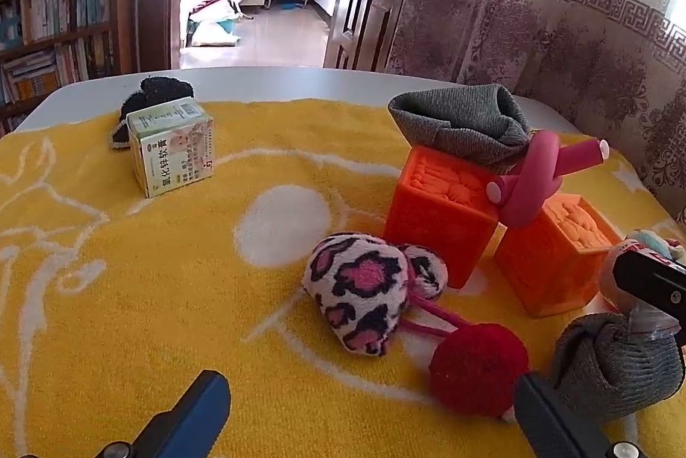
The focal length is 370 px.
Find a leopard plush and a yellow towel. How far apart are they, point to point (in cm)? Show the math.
Leopard plush: pixel (358, 288), depth ~ 14.8 cm
Yellow towel: pixel (123, 303), depth ~ 15.3 cm
Difference across the image ~ 11.7 cm
Depth difference = 15.3 - 14.8 = 0.5 cm
Total distance = sqrt(difference across the image**2 + depth difference**2) = sqrt(11.7**2 + 0.5**2) = 11.7 cm
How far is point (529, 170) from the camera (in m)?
0.16
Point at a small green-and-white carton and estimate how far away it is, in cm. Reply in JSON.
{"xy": [172, 152], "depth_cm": 19.7}
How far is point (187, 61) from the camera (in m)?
2.12
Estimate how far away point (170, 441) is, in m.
0.07
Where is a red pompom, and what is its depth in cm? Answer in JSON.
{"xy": [477, 367], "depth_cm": 13.6}
